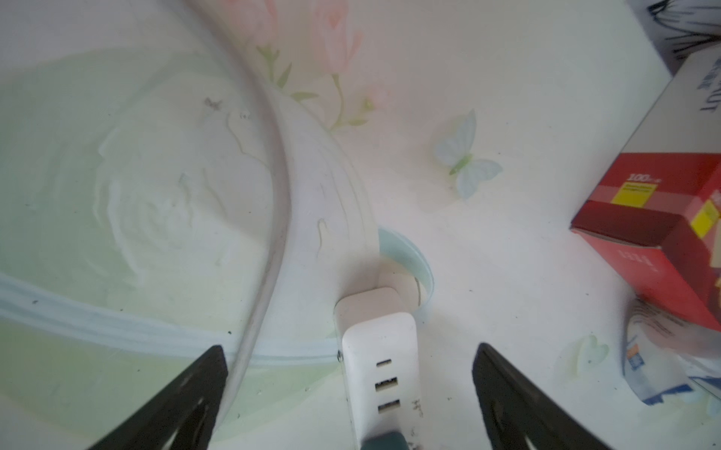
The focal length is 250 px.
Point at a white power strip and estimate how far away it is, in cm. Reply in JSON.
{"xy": [374, 322], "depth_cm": 12.8}
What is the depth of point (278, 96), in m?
0.12
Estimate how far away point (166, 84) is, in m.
0.11
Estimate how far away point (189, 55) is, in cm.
10.9
